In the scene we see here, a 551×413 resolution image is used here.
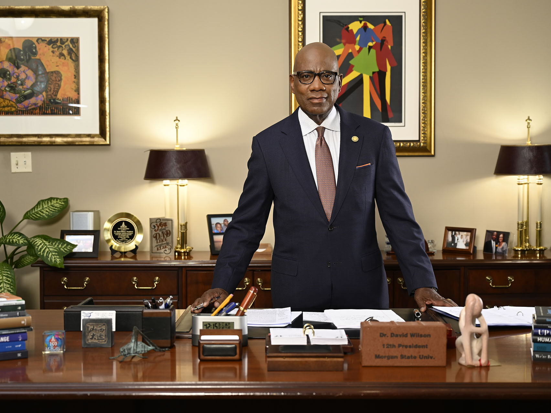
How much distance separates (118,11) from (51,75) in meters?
0.61

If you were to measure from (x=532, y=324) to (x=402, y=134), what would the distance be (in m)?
2.36

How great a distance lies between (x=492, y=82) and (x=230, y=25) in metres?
1.79

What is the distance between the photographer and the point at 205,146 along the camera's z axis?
12.0ft

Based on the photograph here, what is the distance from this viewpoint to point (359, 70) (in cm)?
361

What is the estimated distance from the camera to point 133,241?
11.3 ft

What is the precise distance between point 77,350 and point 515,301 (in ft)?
8.46

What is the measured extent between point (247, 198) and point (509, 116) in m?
2.29

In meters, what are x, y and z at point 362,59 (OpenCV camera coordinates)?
(0.58, -0.98, 3.61)

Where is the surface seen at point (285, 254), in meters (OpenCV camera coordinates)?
(0.04, 0.20, 2.21)

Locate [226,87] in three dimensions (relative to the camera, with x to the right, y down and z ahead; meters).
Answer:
(-0.32, -0.79, 3.64)

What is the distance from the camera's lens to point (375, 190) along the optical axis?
220 centimetres

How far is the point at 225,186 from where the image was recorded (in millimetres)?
3684

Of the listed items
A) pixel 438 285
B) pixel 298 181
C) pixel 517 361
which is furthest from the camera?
pixel 438 285

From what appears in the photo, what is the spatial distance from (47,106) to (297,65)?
7.43 feet

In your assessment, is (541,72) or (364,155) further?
(541,72)

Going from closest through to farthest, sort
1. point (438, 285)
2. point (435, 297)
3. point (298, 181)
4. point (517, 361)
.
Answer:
point (517, 361) < point (435, 297) < point (298, 181) < point (438, 285)

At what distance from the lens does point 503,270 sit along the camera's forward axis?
3189mm

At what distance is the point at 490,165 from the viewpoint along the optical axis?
144 inches

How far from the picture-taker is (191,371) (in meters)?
1.34

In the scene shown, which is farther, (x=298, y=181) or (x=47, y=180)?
(x=47, y=180)

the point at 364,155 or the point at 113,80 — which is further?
the point at 113,80

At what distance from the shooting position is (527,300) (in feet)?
10.5
